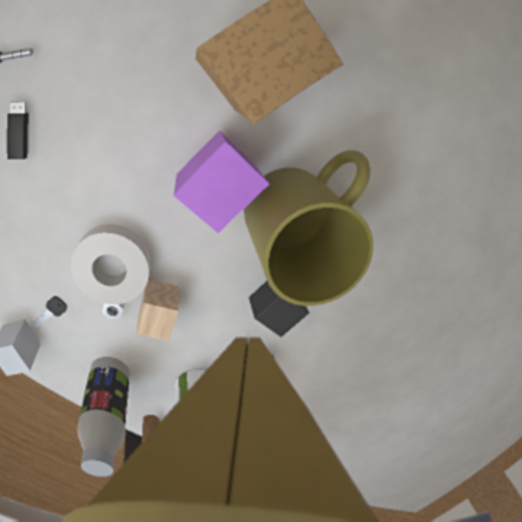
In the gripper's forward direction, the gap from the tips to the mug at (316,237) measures 19.3 cm.
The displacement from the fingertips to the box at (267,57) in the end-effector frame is 0.8 cm to the right, 12.3 cm up and 7.7 cm forward.
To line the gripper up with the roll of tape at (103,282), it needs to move 14.2 cm to the left.
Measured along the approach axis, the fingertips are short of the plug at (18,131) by 12.8 cm.
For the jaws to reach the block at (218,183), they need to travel 2.6 cm to the left, 4.5 cm up and 11.9 cm forward.
